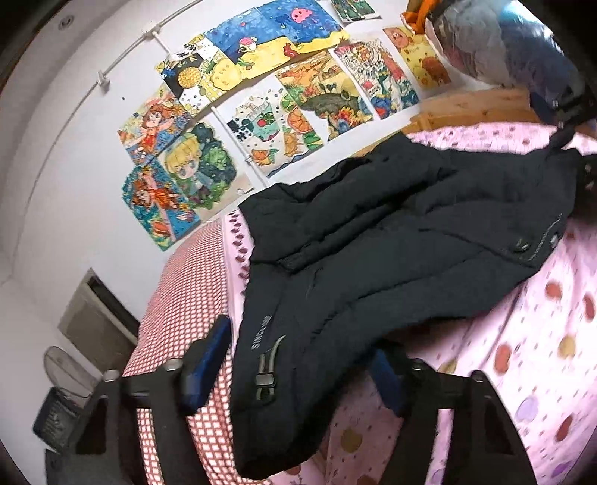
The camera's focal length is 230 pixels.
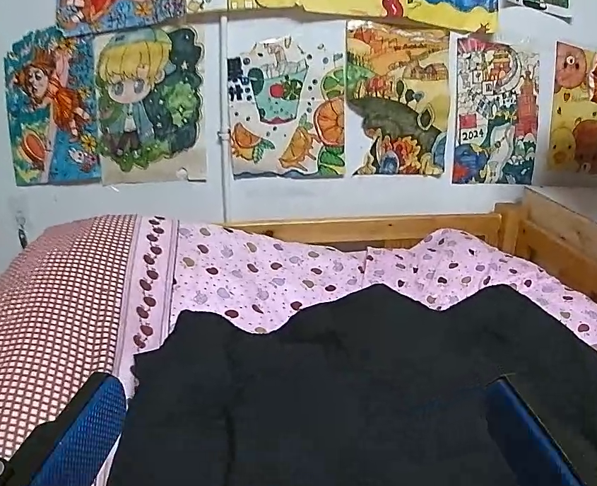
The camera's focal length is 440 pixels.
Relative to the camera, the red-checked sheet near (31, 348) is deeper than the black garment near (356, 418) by 10.0 centimetres.
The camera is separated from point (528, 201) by 101.2 centimetres.
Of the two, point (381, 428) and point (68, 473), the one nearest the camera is point (68, 473).
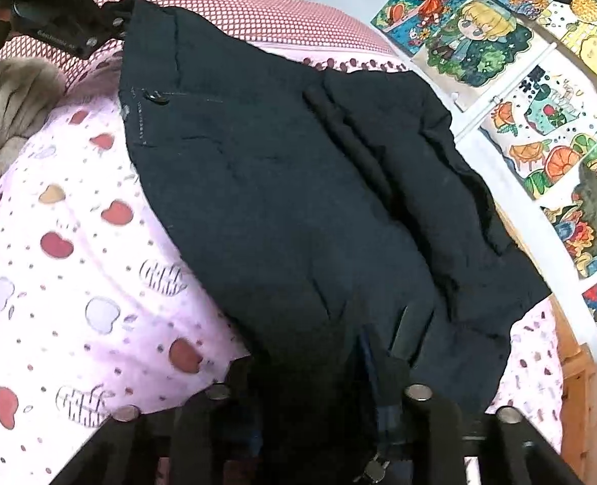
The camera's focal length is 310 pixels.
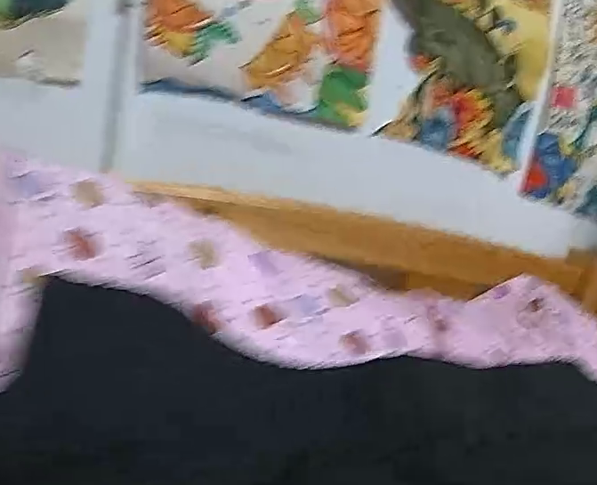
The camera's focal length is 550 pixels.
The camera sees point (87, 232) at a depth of 29.1 centimetres.
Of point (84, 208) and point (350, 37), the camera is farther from point (350, 37).
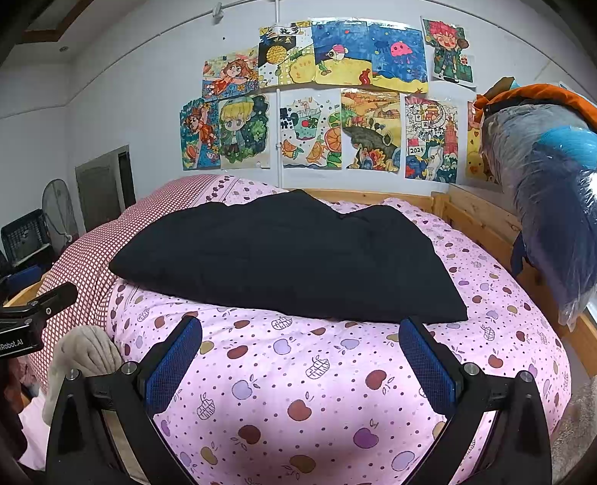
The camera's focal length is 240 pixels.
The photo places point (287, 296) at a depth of 25.9 centimetres.
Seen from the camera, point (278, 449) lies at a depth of 13.4 centimetres.
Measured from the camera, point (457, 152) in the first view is 35.1 centimetres away.
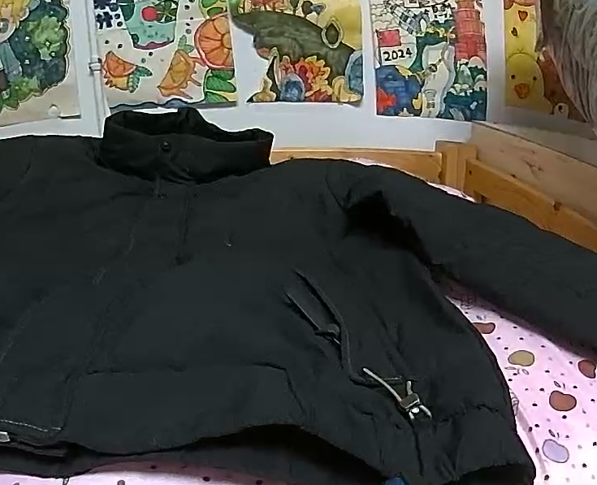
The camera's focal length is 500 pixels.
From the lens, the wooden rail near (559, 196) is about 68.7 centimetres away.
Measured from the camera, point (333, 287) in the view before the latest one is 25.3 centimetres away.
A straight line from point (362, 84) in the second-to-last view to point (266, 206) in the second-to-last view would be 79.7 centimetres long.
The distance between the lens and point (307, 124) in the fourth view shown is 62.6 centimetres.
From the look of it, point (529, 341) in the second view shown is 44.1 centimetres from the camera.
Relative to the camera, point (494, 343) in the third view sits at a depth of 30.0 centimetres.
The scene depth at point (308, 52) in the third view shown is 45.7 centimetres.
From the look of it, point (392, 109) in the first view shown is 76.2 centimetres from the camera.
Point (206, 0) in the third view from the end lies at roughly 53.7 centimetres from the camera.
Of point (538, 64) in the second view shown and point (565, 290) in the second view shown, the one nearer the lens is point (565, 290) in the second view shown.
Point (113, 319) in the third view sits 12.5 centimetres from the camera.
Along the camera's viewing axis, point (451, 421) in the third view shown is 6.3 centimetres out.
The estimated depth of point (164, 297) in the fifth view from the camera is 30.3 centimetres.
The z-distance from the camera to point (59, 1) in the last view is 85.5 centimetres.
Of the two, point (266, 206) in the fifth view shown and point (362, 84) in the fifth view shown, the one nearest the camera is point (266, 206) in the fifth view shown.
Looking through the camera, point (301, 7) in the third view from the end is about 57.2 centimetres away.
